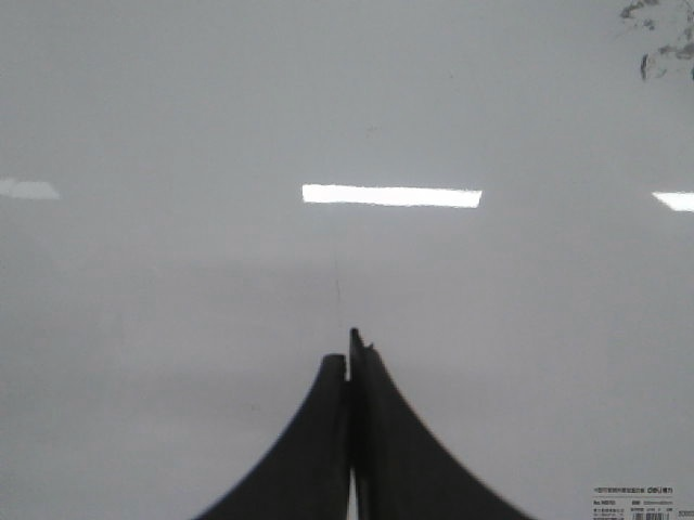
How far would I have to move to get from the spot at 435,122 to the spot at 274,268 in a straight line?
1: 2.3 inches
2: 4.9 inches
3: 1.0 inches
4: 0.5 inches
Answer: 2
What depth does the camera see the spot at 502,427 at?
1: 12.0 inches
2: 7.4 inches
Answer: 1
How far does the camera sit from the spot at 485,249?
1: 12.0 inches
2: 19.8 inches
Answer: 1
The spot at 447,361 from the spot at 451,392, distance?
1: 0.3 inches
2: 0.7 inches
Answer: 2
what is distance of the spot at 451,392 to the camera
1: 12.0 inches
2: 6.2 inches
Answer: 1
